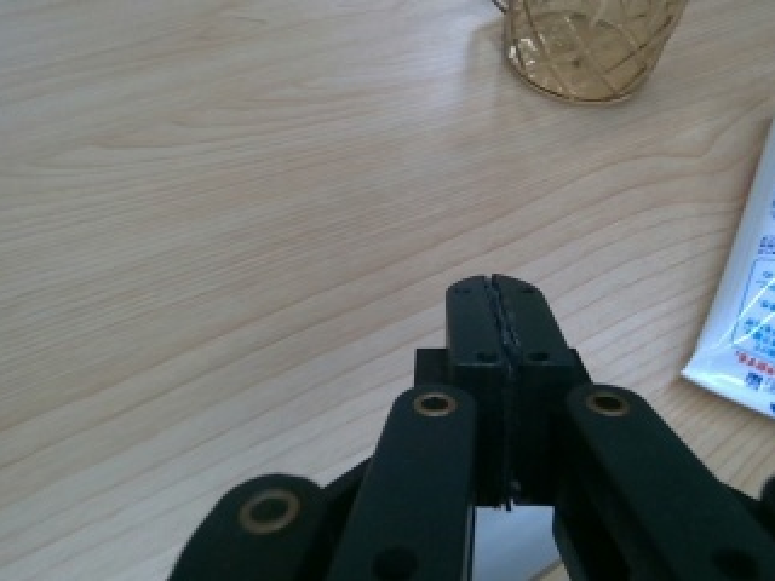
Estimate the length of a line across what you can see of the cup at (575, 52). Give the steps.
Actual span: about 6.7 cm
Endpoints: (504, 52), (662, 52)
Span in the image = 662 - 504 = 158 px
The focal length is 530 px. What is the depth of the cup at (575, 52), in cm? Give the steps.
Distance = focal length * actual span / span in the image = 530 * 6.7 / 158 = 22.5 cm
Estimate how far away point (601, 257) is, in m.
0.194
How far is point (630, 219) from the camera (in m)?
0.204
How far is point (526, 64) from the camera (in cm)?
23.1
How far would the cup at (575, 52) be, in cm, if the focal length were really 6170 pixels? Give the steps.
Distance = focal length * actual span / span in the image = 6170 * 6.7 / 158 = 261.6 cm
